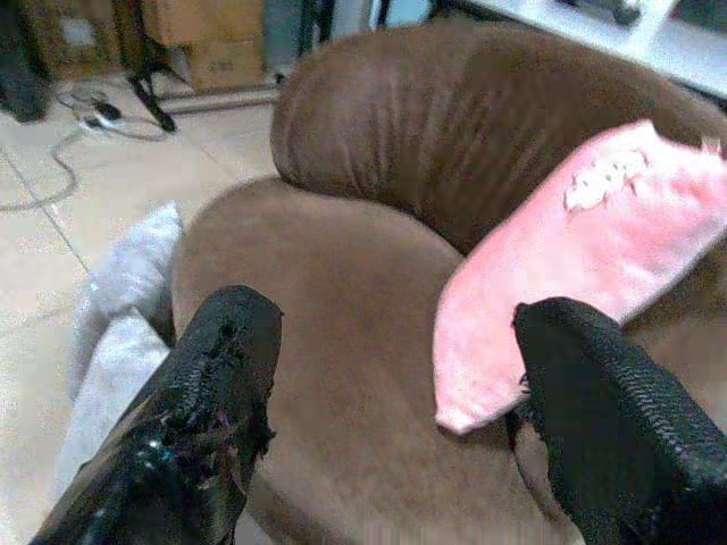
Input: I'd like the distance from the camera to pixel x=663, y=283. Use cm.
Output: 43.8 centimeters
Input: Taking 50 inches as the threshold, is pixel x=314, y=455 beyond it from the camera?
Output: No
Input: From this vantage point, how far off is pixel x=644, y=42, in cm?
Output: 96.0 centimeters
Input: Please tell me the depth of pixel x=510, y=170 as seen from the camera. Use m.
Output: 0.769 meters
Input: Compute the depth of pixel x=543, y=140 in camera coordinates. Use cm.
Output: 73.7 centimeters
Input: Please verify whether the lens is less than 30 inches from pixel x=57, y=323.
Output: No
